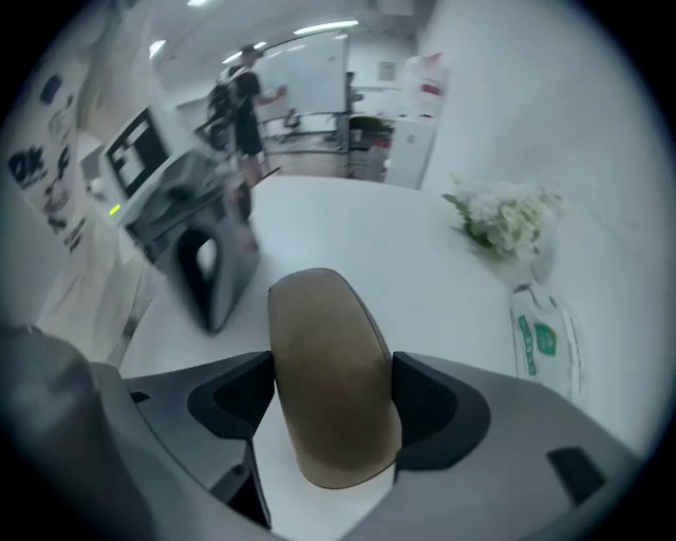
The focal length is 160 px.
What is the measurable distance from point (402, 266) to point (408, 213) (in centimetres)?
12.2

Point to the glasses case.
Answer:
(323, 332)

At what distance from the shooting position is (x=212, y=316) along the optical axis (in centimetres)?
11.2

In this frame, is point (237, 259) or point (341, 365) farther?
point (237, 259)

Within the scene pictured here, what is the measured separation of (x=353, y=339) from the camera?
8.4cm

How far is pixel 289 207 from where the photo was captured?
0.883ft

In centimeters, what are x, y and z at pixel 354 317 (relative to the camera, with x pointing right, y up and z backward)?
(1.1, -2.7, -9.2)

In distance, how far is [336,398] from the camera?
65 millimetres

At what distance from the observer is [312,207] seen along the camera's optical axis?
266 millimetres

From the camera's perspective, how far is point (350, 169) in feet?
6.144

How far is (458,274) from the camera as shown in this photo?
177 mm

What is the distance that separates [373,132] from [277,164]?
1488 millimetres

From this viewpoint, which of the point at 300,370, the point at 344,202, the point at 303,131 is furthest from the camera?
the point at 303,131

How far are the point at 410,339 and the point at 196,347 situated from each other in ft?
0.732

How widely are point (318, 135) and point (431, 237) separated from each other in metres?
3.854

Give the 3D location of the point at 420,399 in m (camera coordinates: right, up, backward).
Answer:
(0.036, -0.054, -0.052)

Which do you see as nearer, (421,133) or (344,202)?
(344,202)

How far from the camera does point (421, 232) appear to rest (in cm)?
22.3
